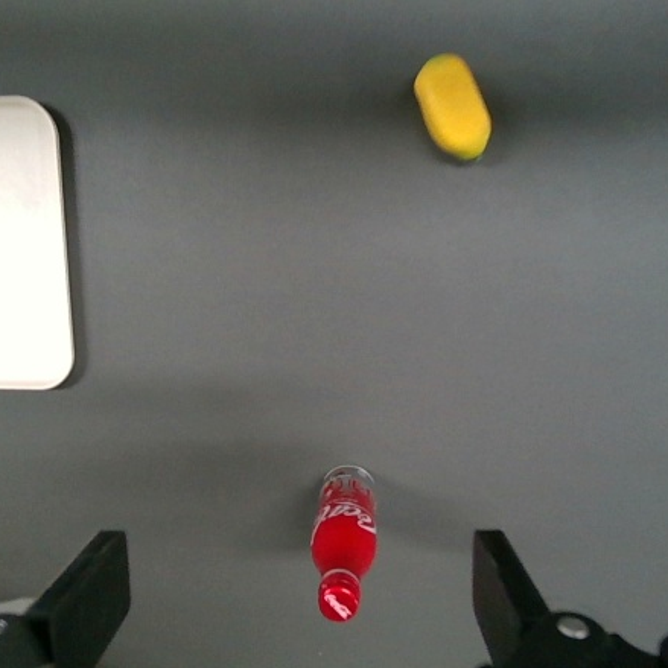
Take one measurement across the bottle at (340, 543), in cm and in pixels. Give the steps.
Physical size ≈ 5.0 cm
Edge pixels: (311, 543), (376, 543)
Size in pixels = 376 - 311 = 65 px
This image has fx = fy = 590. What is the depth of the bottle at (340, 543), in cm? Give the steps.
Distance from the camera = focal length * physical size / size in pixels = 590 * 5.0 / 65 = 45.4 cm
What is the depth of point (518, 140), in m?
0.507
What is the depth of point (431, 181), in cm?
51.7
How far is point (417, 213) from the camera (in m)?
0.522
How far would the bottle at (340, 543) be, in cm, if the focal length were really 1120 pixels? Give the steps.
Distance from the camera = focal length * physical size / size in pixels = 1120 * 5.0 / 65 = 86.2 cm
